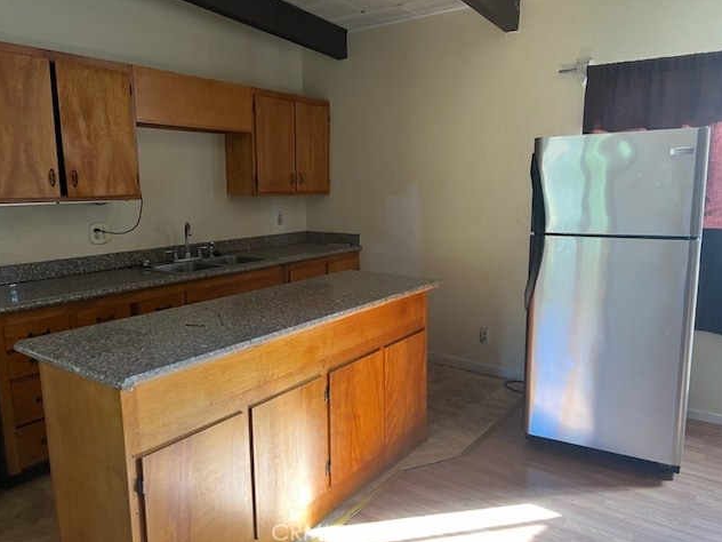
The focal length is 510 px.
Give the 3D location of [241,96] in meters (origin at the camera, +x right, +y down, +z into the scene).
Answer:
(-0.87, -1.27, 3.73)

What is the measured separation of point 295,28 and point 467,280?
2.35m

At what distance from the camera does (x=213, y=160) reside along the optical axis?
3982 mm

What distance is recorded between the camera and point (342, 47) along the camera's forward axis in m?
4.36

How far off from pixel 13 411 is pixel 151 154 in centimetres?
185

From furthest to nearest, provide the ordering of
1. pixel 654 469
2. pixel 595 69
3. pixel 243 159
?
1. pixel 243 159
2. pixel 595 69
3. pixel 654 469

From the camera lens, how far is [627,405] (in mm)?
2592

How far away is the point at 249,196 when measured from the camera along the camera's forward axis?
13.5ft

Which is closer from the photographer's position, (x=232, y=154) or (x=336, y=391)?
(x=336, y=391)

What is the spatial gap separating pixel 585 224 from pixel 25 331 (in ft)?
9.22

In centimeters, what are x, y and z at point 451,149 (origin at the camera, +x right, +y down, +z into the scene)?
(71, -95, 397)

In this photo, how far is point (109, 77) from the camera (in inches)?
114

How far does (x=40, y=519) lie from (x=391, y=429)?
164 cm

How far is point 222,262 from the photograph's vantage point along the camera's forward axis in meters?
3.89

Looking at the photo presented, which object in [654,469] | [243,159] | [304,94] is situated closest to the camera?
[654,469]

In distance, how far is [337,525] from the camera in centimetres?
220

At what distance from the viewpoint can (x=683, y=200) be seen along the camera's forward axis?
93.0 inches

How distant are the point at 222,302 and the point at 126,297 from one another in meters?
0.95

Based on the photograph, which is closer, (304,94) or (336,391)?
(336,391)

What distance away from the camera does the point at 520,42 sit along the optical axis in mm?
3584

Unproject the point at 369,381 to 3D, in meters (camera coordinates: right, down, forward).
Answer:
(0.04, 0.52, 2.38)

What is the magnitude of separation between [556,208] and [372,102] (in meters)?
2.22
